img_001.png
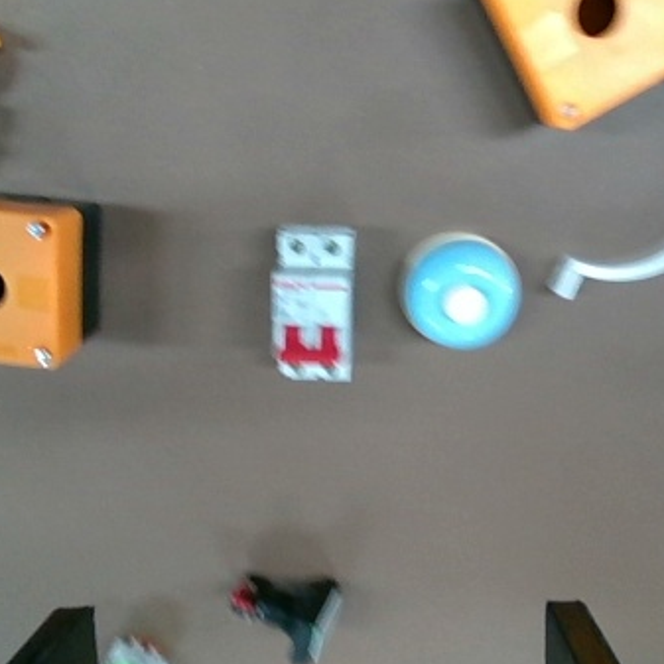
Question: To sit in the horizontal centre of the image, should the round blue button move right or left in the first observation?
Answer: Left

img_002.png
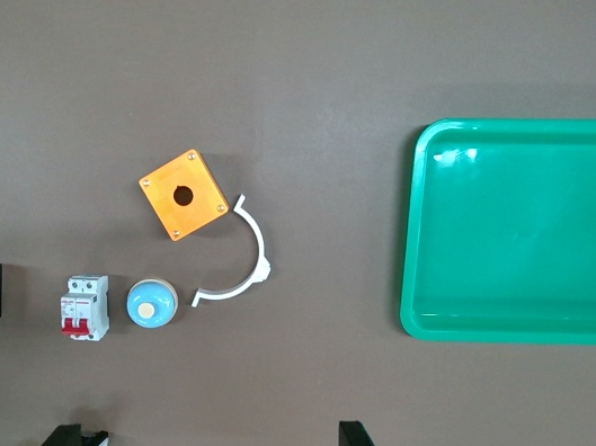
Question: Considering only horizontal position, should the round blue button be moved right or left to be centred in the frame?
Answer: Right

